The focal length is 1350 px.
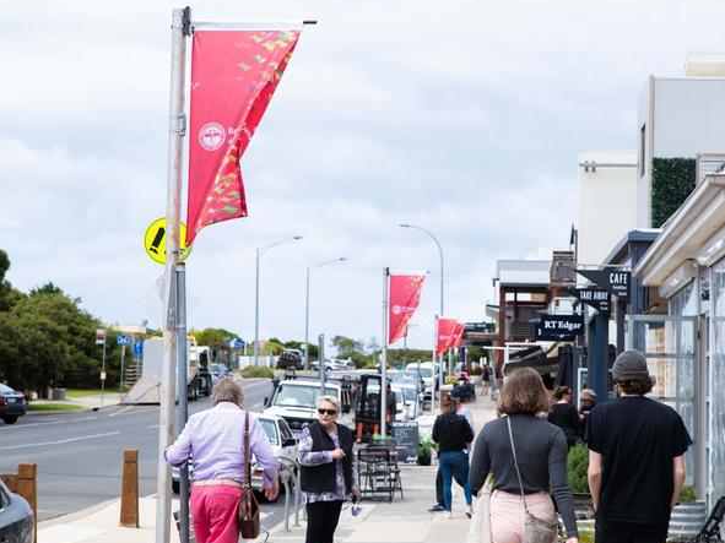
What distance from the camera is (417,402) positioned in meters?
48.9

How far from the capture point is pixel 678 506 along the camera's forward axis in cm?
1270

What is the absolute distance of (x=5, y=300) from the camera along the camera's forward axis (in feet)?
185

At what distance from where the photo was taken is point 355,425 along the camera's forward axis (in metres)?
39.7

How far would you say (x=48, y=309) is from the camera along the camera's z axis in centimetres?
7676

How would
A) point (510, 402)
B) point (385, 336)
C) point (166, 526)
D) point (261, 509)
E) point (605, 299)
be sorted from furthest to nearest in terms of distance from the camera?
point (385, 336) → point (605, 299) → point (261, 509) → point (166, 526) → point (510, 402)

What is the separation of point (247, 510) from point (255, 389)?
6874 cm

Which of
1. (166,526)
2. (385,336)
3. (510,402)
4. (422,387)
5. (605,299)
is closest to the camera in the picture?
(510,402)

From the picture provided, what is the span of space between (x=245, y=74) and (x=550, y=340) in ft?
83.6

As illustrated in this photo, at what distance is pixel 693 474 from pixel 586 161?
125 feet

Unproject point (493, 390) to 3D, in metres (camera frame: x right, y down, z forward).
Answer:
(7.20, 6.53, 73.80)

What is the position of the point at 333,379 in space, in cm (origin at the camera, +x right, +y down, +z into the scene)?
(-97, 356, 4445)

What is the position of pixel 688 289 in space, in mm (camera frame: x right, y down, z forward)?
(3998, 225, 16457)

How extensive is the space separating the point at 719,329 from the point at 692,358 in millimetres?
2109

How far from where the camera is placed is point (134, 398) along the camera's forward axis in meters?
67.1

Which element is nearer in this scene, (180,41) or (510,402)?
(510,402)

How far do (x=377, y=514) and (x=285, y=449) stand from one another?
441cm

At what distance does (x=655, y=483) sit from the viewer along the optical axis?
7.85 meters

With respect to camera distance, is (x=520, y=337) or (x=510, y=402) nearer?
(x=510, y=402)

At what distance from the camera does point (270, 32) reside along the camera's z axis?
10978mm

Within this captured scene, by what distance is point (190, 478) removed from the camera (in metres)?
10.2

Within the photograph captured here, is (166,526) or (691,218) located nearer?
(166,526)

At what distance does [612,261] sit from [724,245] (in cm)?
1586
